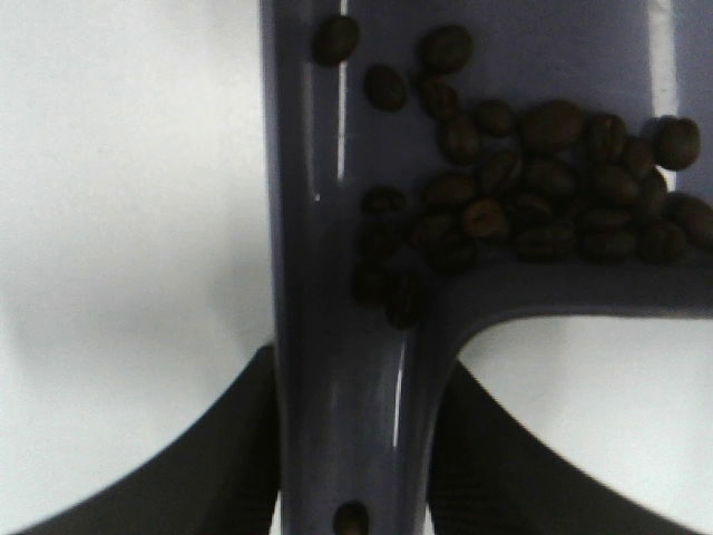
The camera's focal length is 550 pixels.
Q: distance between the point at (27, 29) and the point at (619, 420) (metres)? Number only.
0.145
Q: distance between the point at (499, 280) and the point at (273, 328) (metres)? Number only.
0.049
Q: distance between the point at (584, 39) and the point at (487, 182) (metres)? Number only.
0.031
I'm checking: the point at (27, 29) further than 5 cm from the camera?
Yes.
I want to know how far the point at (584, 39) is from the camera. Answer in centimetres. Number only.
10.4
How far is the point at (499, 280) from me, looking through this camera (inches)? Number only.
4.5
